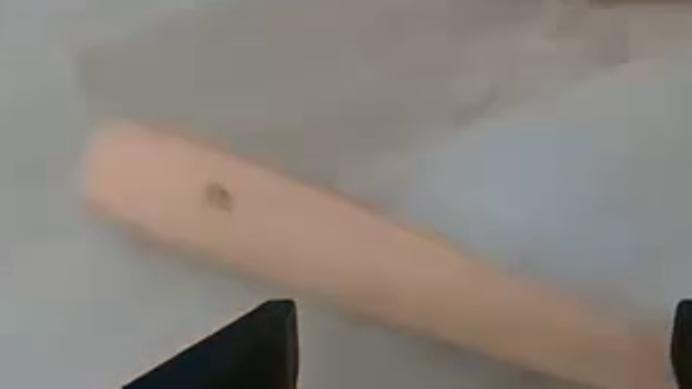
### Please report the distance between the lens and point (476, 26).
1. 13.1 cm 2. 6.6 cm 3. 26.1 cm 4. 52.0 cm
1

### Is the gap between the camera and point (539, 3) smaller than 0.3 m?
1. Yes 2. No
1

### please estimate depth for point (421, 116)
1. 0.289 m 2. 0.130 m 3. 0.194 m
2

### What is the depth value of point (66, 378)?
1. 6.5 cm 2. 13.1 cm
2

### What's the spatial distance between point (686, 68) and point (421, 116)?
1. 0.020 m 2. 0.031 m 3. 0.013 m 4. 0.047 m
4

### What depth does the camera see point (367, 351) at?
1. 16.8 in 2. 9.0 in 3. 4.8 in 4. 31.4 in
3

